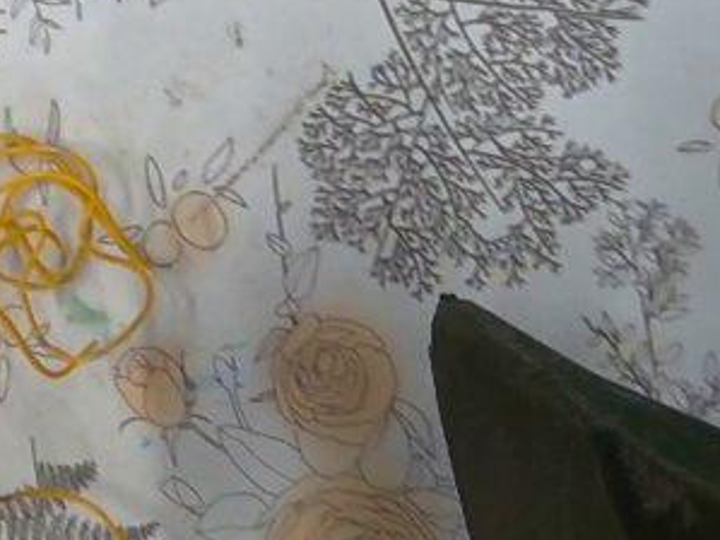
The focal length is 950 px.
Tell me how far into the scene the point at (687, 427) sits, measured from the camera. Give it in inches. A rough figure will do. 4 inches
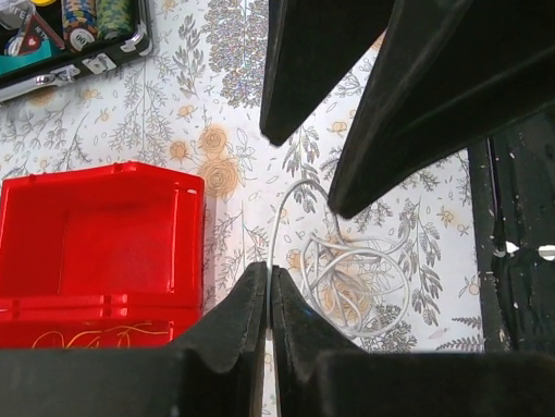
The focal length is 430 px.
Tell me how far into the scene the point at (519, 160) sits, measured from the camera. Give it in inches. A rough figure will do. 15 inches
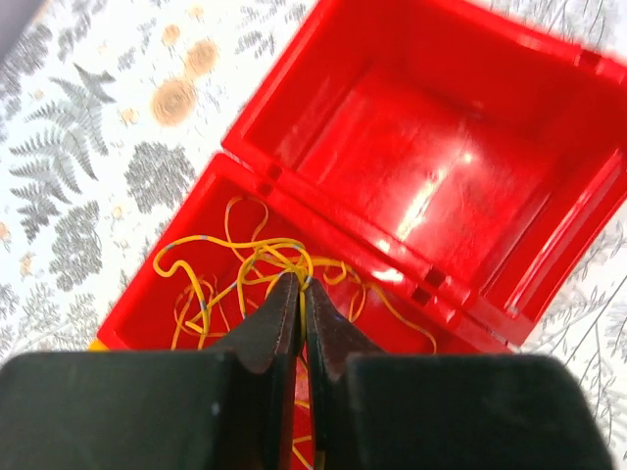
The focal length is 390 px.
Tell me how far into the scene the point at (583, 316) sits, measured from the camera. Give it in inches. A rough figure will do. 8 inches
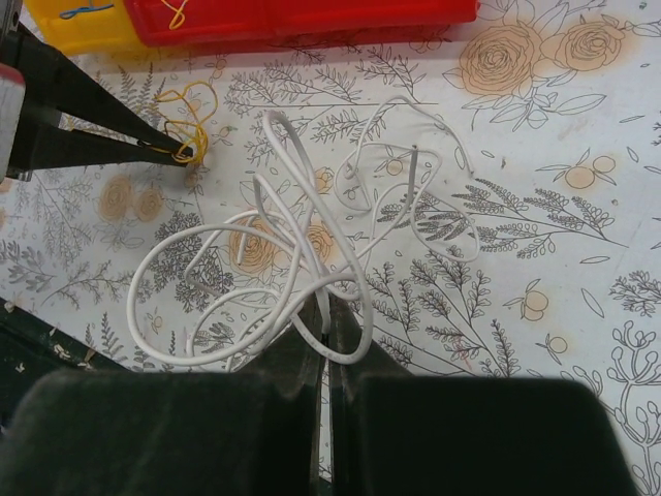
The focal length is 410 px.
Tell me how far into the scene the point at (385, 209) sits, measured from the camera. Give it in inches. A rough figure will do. 9 inches
